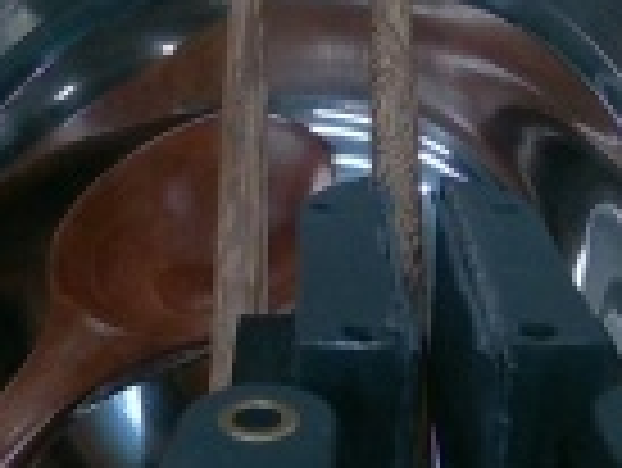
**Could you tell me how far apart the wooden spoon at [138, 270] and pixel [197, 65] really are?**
about 4.5 cm

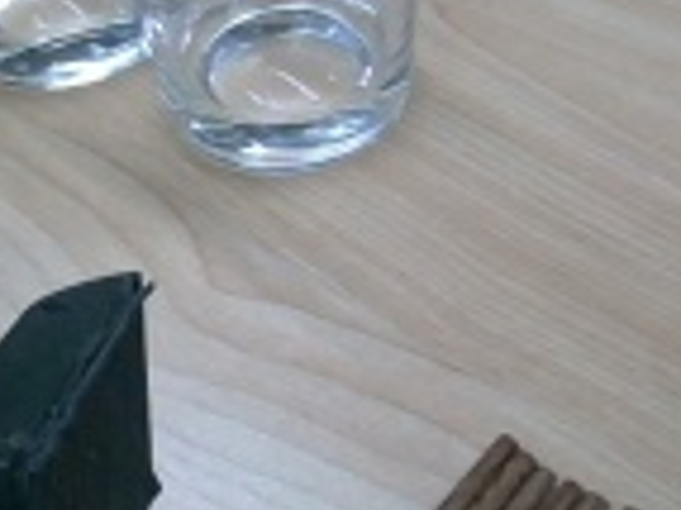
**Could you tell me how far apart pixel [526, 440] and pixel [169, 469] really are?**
about 7.0 cm

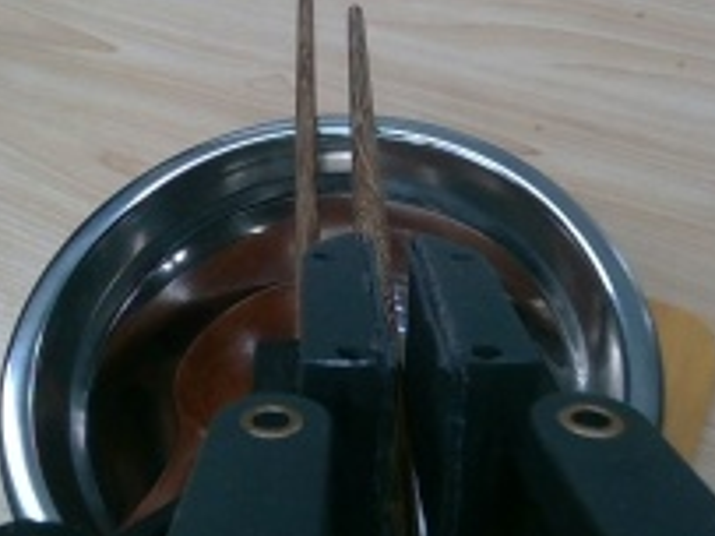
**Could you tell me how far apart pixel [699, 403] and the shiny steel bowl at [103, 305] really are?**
about 15.0 cm

